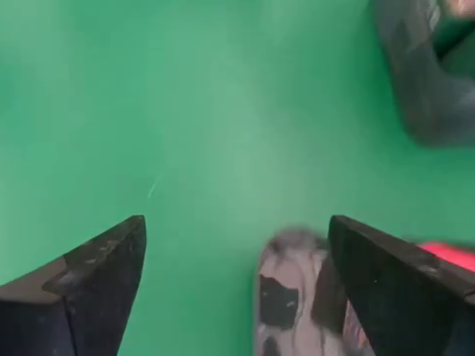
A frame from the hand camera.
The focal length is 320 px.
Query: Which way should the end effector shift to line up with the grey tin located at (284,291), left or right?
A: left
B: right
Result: B
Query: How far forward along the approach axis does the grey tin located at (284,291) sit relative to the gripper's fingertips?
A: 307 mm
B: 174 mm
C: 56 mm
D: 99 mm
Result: D
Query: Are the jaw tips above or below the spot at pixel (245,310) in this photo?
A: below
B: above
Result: B
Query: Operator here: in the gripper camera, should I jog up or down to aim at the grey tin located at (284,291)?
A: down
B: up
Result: A
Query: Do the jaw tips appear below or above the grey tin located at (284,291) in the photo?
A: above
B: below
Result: A
